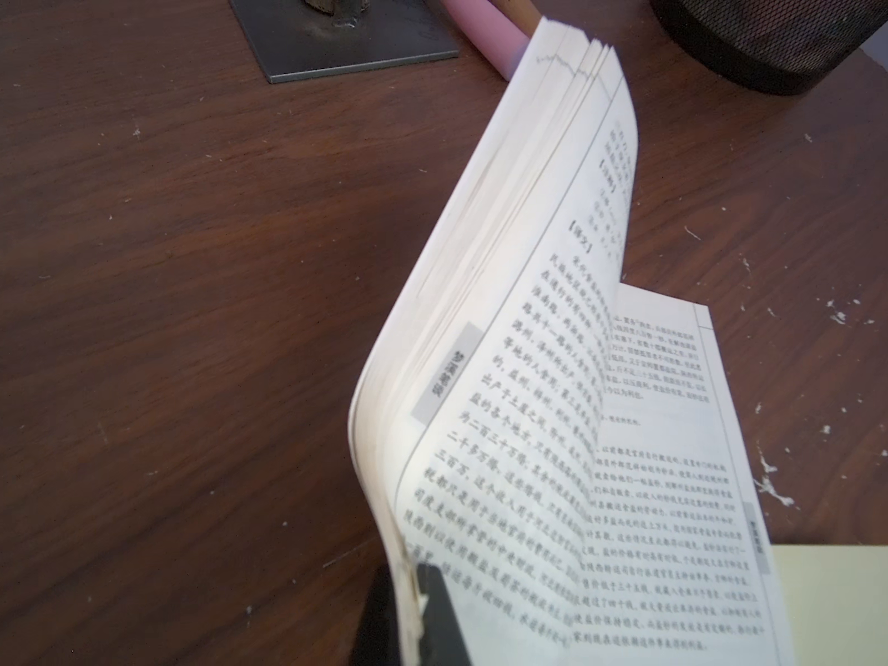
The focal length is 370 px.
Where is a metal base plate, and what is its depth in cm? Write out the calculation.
Position in the image: (298, 43)
Endpoints: (248, 41), (453, 41)
Size in the image = 453 - 248 = 205 px
Physical size ~ 14.2 cm
Distance = focal length * physical size / size in the image = 370 * 14.2 / 205 = 25.6 cm
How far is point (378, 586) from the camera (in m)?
0.084
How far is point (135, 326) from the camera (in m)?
0.166
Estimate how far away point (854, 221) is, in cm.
28.3
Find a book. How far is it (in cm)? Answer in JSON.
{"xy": [550, 459], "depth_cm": 12.1}
